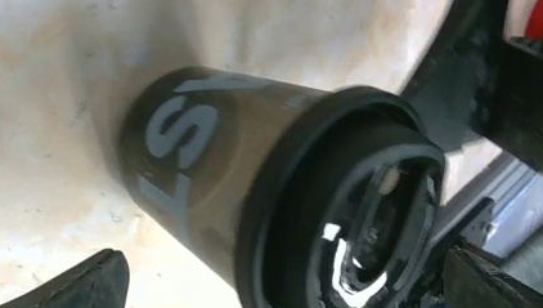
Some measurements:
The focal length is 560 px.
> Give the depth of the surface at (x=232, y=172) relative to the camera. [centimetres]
17.3 cm
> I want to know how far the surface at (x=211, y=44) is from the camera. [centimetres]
24.6 cm
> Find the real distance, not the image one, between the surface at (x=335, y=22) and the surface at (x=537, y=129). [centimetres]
12.0 cm
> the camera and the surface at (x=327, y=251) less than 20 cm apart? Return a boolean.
true
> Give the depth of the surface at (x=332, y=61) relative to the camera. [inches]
12.4 in
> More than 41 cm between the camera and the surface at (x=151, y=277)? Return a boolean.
false
